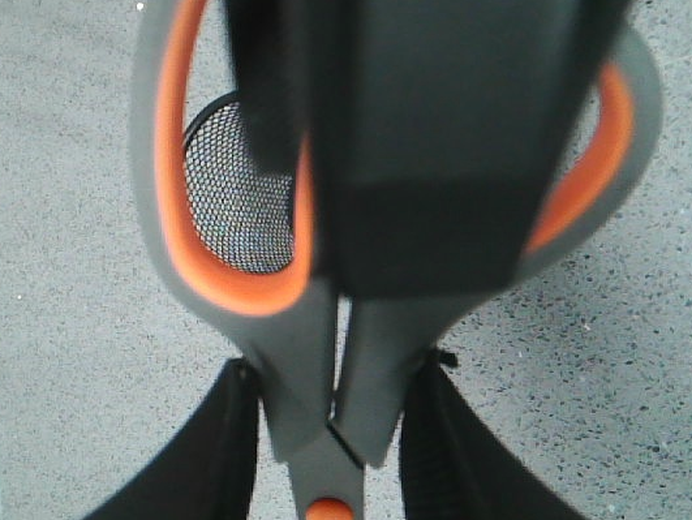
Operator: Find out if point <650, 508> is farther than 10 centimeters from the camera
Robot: Yes
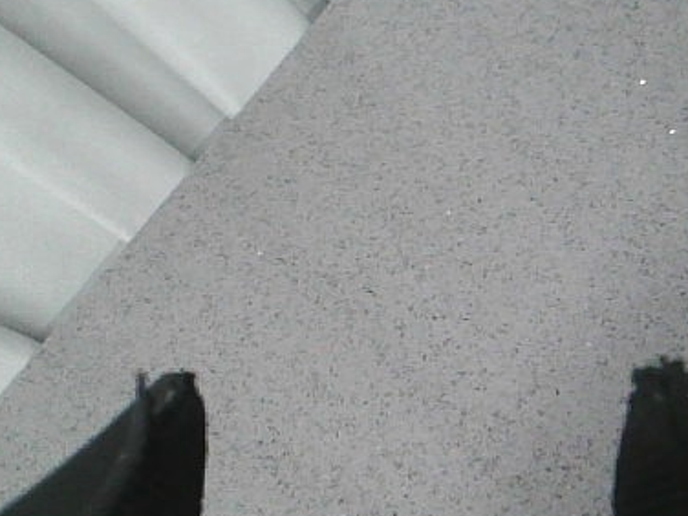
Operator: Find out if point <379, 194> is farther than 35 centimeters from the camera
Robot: Yes
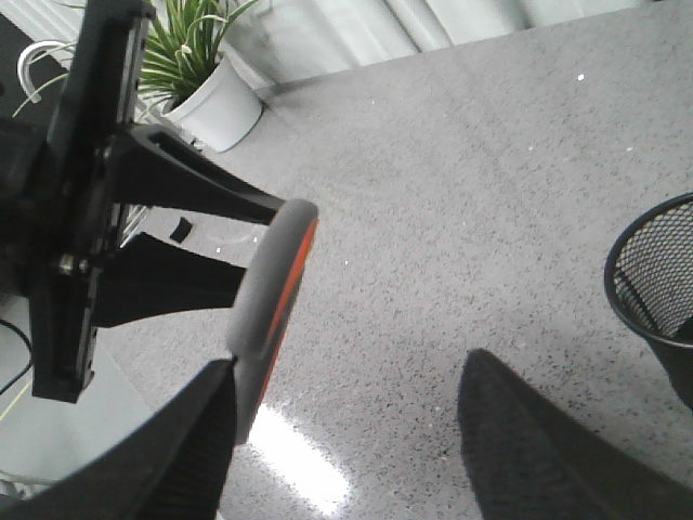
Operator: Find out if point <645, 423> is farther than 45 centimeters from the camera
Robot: No
